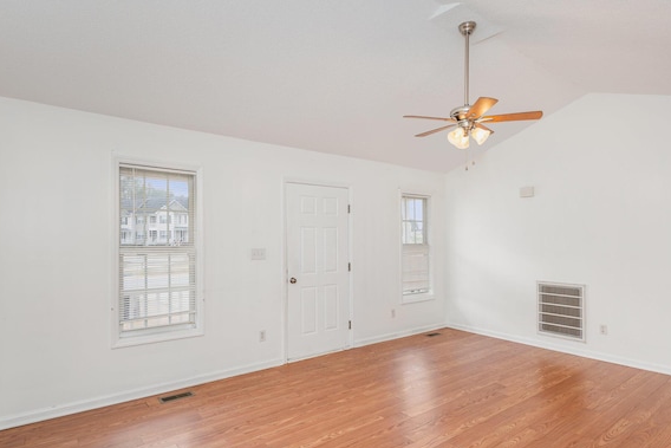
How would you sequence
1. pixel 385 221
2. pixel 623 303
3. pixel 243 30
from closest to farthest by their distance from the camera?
pixel 243 30, pixel 623 303, pixel 385 221

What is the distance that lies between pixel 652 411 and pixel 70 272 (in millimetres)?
4830

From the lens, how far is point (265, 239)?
4.22 m

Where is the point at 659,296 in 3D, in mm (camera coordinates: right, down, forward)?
(3384, 754, 3964)

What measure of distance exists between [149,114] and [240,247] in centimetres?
151

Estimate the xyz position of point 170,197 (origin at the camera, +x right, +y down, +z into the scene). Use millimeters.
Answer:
(-1588, -248, 3696)

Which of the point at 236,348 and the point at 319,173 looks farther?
the point at 319,173

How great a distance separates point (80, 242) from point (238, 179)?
1529mm

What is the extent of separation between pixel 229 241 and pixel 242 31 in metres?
2.04

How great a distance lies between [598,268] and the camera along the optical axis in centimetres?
441

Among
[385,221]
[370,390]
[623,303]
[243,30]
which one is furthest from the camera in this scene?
[385,221]

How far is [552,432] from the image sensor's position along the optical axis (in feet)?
8.87

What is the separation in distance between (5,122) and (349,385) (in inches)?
141

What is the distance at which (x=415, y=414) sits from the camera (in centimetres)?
301

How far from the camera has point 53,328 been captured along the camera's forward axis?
3.04 m

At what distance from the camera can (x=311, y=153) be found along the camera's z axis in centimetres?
461

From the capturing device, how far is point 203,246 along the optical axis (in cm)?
378

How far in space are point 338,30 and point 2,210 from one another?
2.82m

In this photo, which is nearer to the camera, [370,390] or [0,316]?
[0,316]

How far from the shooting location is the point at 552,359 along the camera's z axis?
4.33m

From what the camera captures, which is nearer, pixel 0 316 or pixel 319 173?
pixel 0 316

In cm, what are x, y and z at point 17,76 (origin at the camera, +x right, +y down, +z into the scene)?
(-224, -104, 273)

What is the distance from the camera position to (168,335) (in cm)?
357
